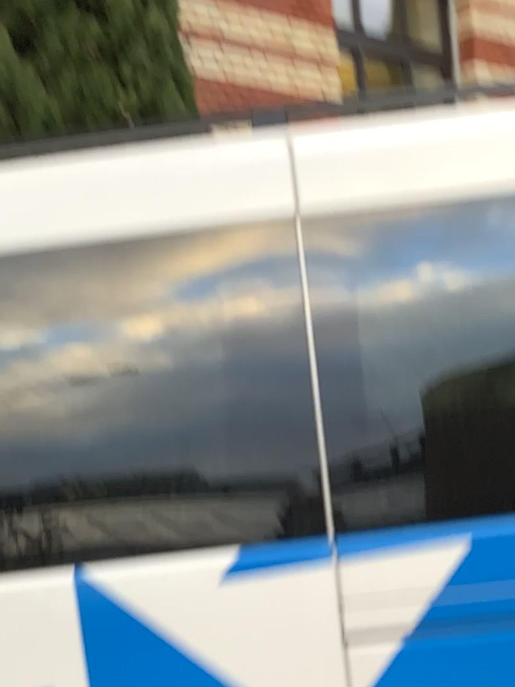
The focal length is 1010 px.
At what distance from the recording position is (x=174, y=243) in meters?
1.75

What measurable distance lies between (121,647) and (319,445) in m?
0.44

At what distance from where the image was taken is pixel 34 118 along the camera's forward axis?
3946mm

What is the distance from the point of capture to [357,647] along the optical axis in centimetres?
154

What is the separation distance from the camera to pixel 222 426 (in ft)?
5.32

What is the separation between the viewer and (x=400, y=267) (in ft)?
5.53

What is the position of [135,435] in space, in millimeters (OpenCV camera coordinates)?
(-194, 148, 1625)

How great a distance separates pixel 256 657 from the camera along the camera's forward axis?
1.55 m

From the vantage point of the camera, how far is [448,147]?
1.79 meters

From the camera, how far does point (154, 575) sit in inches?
62.2

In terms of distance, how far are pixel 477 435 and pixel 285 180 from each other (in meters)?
0.56

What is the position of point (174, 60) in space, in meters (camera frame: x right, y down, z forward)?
(-0.34, -1.15, 4.20)

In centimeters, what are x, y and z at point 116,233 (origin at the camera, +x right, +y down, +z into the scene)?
(-24, -19, 174)

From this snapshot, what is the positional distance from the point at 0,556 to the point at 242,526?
38 centimetres

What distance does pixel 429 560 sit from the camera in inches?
60.9
